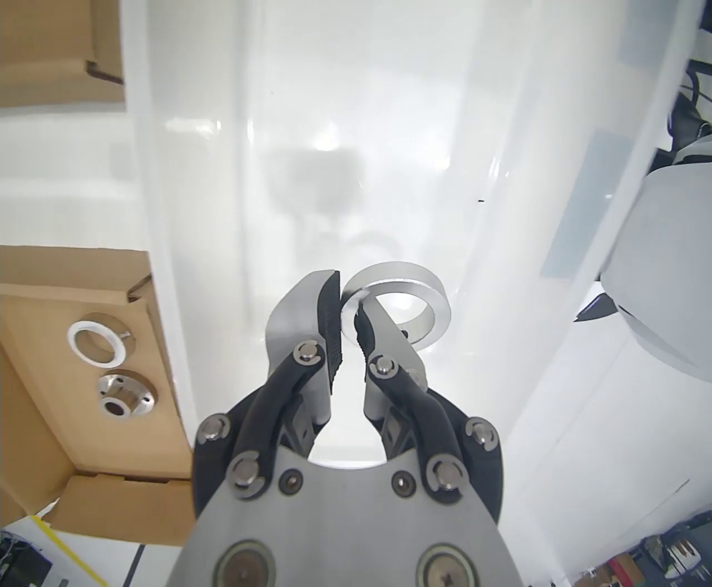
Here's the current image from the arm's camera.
the point at [633, 388] depth from viewpoint - 1350 millimeters
depth at the point at [155, 56] - 136 millimeters
the metal flange at [117, 401] / the point at [573, 561] distance - 4516 millimeters
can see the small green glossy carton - no
